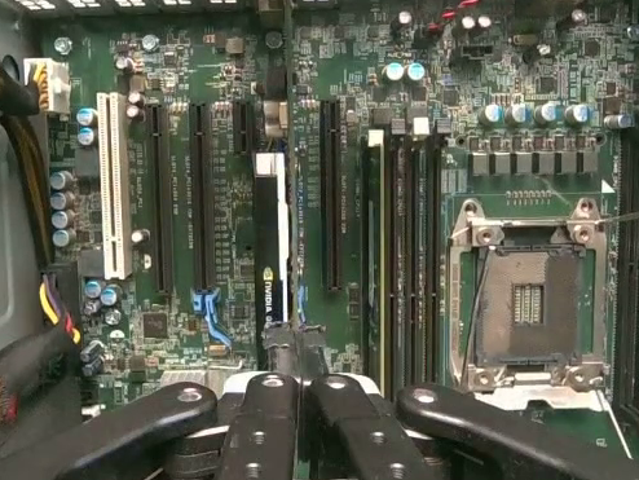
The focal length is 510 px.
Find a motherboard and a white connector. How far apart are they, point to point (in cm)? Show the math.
Motherboard: at (362, 175), depth ≈ 24.3 cm
White connector: at (113, 124), depth ≈ 23.1 cm
Offset across the image ≈ 11.8 cm
Depth offset = 24.3 - 23.1 = 1.2 cm
Straight-line distance = √(offset across the image² + depth offset²) = √(11.8² + 1.2²) = 11.9 cm
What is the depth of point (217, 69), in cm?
24.2
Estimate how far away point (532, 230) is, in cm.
24.3
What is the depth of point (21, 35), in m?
0.236
